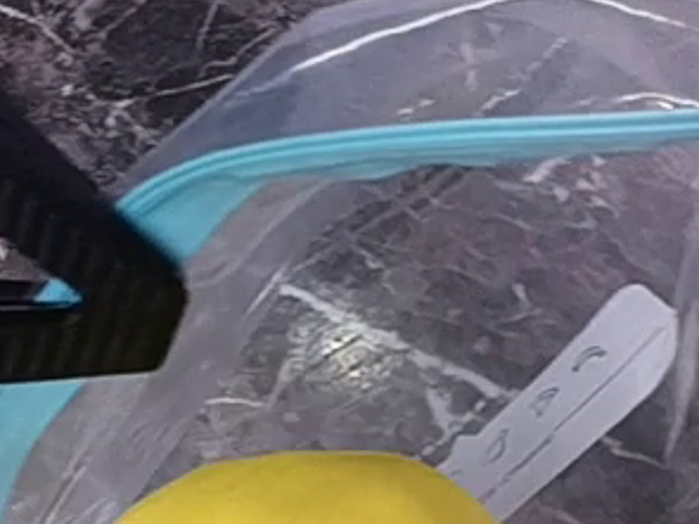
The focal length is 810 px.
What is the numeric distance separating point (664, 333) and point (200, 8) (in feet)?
0.971

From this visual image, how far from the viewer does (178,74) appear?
411 millimetres

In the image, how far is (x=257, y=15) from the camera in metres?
0.418

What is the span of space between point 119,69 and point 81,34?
4.9cm

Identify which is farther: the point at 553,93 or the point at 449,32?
the point at 449,32

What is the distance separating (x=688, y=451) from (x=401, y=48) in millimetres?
227

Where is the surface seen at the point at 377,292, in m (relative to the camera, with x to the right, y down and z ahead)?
(0.011, 0.012, 0.328)

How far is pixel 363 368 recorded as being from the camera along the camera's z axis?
314mm

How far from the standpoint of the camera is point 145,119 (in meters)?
0.401

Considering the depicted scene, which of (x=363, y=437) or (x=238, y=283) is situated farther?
(x=238, y=283)

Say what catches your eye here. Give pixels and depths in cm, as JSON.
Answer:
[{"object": "open bag", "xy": [574, 283], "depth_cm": 31.2}]

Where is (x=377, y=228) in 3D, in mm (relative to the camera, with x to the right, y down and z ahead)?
(12, -14, 342)

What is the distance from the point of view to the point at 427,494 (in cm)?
9.4

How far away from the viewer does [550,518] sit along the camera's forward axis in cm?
27.3

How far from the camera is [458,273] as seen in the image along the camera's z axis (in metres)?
0.325

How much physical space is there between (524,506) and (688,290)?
106mm

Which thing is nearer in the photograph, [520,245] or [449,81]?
[520,245]

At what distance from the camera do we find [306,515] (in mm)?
87
